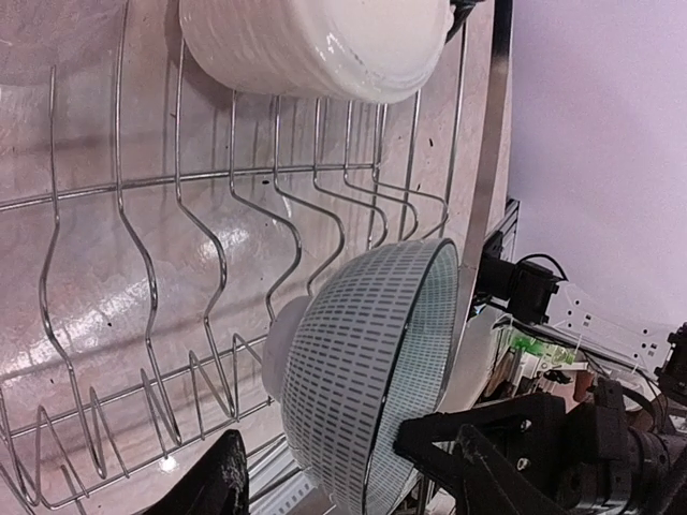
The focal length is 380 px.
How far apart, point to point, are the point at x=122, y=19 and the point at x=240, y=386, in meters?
0.258 meters
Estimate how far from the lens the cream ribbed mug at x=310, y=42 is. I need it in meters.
0.101 meters
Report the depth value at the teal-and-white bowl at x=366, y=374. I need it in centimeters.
10.1 centimeters
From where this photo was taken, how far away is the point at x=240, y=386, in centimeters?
27.6 centimeters
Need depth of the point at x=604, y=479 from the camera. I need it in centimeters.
11.5 centimeters
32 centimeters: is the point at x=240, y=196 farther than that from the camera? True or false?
False
